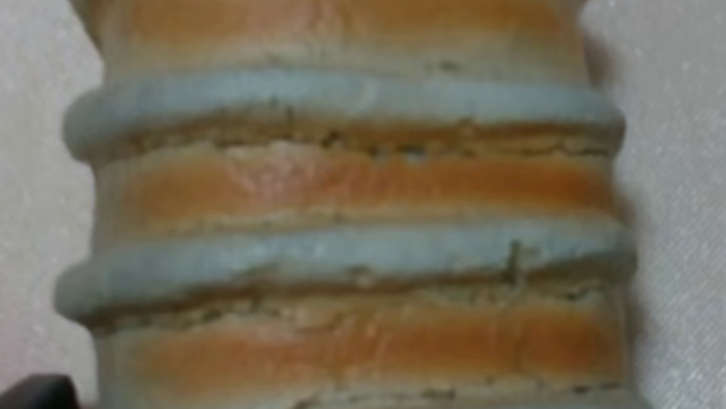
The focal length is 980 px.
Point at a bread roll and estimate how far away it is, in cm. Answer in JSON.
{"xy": [342, 292], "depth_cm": 9.1}
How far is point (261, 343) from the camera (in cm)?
9.1
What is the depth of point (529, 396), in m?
0.093
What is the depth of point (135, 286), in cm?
9.5
